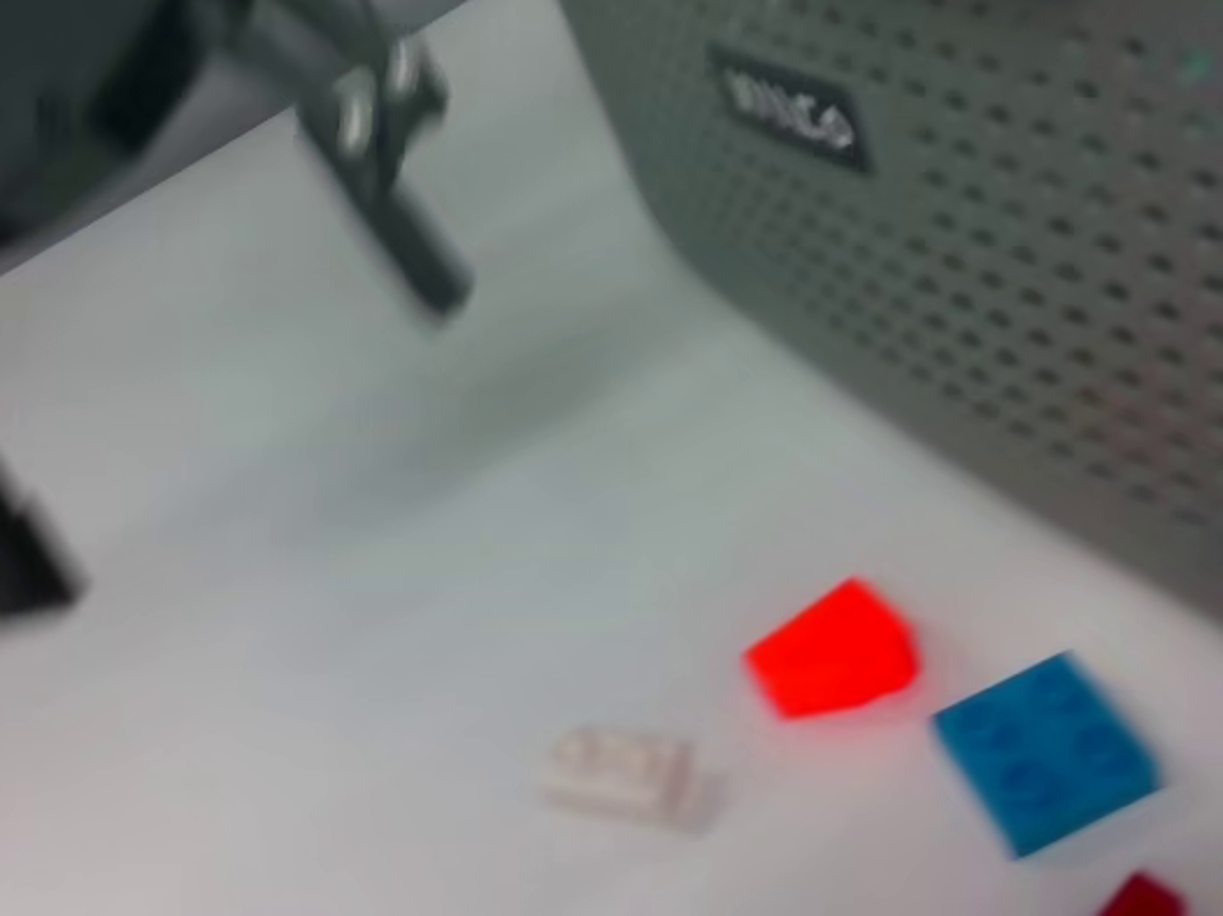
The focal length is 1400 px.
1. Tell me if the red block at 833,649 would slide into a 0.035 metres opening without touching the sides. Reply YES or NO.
YES.
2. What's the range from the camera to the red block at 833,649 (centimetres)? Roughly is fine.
30 centimetres.
